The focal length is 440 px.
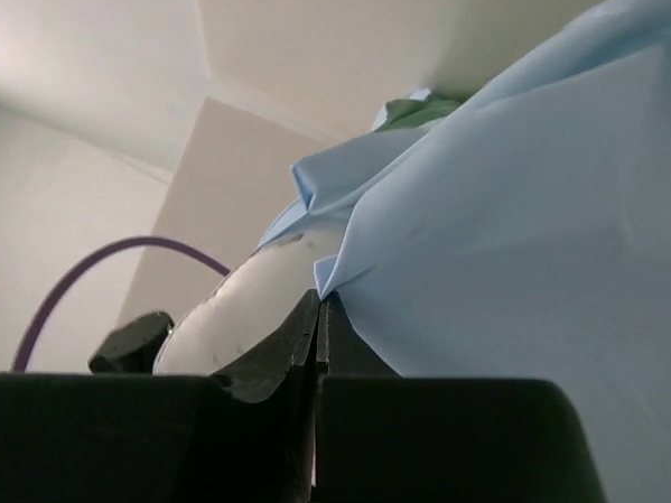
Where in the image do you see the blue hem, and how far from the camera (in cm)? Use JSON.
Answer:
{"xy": [497, 234], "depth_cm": 18.1}

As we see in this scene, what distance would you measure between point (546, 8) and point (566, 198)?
26.2 cm

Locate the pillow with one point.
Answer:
(234, 306)

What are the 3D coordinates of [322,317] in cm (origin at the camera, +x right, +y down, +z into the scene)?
(-0.3, 1.7, 11.4)

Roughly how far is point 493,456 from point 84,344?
1.402 m

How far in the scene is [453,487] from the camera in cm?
2.9

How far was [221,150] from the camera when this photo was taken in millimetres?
869

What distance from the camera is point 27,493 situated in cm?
2.9

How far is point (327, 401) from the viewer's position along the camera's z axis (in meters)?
0.033

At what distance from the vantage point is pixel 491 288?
0.603 feet

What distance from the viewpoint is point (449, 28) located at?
16.66 inches

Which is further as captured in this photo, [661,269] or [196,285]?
[196,285]

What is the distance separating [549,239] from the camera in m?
0.185

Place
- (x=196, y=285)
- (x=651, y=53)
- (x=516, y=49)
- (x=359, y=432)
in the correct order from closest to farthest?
(x=359, y=432) → (x=651, y=53) → (x=516, y=49) → (x=196, y=285)

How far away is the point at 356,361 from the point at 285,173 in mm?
833

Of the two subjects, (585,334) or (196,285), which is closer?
(585,334)

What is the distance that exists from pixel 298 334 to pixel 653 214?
0.170 meters

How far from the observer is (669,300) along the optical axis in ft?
0.612

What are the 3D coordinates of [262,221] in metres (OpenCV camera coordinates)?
(-0.145, -0.061, 0.880)
